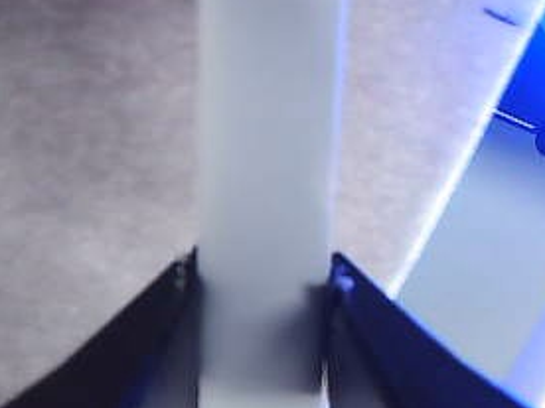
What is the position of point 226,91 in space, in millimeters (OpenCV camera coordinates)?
(-6, -14, 109)

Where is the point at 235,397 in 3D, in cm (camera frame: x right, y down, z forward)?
(-0.5, 2.5, 12.2)

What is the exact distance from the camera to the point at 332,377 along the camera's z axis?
0.402ft

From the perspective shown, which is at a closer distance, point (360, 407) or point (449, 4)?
point (360, 407)

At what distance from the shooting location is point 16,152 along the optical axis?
20.6 centimetres

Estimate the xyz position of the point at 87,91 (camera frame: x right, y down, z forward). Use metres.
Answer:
(-0.042, -0.025, 0.200)

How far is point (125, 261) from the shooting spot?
8.57 inches

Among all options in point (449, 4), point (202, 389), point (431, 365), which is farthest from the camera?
point (449, 4)

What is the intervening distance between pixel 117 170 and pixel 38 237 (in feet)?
0.087

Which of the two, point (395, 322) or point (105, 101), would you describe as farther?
point (105, 101)

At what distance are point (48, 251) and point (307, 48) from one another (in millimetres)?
128

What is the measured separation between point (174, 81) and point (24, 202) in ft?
0.154

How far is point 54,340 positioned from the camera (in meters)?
0.227

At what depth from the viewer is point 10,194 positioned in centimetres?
21.1

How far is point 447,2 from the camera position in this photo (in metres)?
0.190

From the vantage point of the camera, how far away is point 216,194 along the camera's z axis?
114 millimetres

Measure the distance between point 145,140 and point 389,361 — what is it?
117 mm

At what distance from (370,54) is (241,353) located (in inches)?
3.75

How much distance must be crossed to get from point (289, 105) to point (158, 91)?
9.5cm

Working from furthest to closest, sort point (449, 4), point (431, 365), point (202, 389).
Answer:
1. point (449, 4)
2. point (202, 389)
3. point (431, 365)

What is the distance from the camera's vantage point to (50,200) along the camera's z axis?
0.211 metres

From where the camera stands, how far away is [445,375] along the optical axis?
9.6 cm
